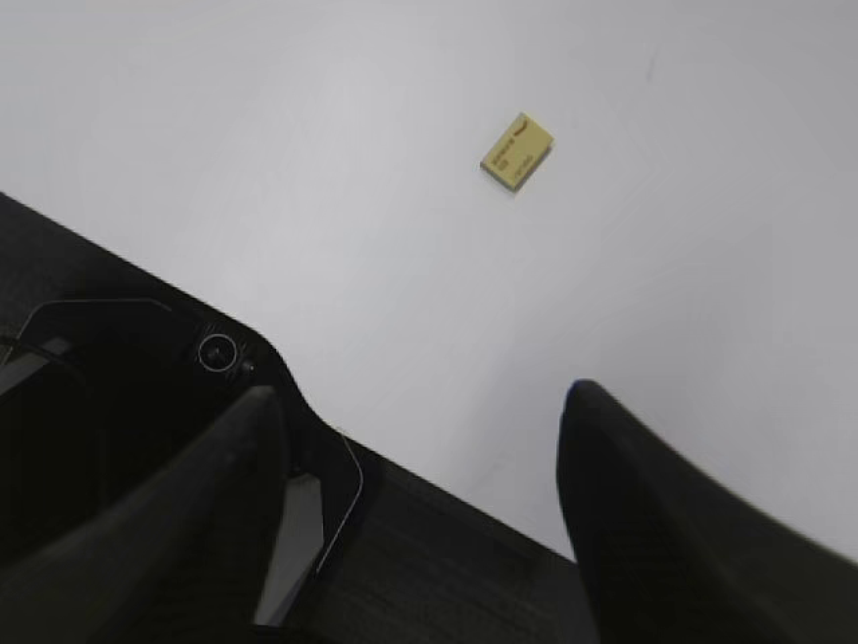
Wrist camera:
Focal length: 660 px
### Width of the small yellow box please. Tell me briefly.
It measures about 2.2 centimeters.

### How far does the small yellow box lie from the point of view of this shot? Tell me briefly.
About 32.3 centimeters from the camera.

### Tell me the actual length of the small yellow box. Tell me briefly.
Maybe 3.3 centimeters.

